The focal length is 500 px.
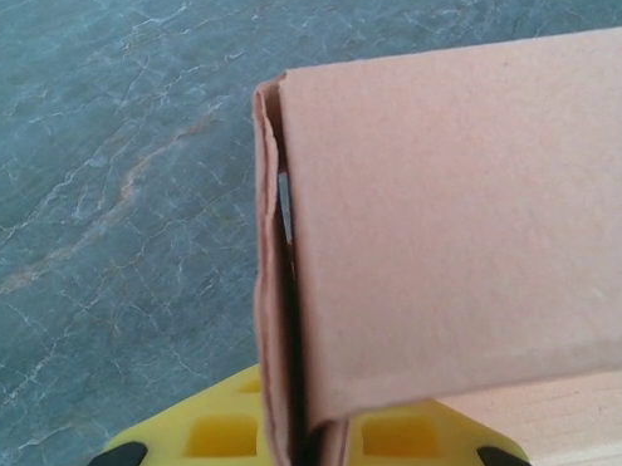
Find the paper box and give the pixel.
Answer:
(486,219)

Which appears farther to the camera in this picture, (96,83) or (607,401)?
(96,83)

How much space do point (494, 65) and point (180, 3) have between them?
13.82 inches

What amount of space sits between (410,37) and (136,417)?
12.45 inches

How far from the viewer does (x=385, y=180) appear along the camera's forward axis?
6.8cm

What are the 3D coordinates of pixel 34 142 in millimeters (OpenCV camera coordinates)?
(-174, -57, 305)

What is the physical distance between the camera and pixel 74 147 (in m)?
0.305

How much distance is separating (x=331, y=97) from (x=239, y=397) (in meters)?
0.048

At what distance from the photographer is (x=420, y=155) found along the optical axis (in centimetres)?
7.0

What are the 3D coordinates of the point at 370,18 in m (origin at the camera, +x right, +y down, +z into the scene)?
(0.046, -0.168, 0.377)

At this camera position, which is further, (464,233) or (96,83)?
(96,83)

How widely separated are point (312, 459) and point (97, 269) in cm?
24.0

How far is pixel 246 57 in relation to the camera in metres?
0.350

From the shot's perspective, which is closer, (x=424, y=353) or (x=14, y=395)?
(x=424, y=353)

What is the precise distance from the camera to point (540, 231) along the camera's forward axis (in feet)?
0.211

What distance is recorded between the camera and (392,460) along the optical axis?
6.2 cm

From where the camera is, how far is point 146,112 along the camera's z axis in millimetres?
321

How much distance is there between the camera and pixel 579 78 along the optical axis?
0.255 ft
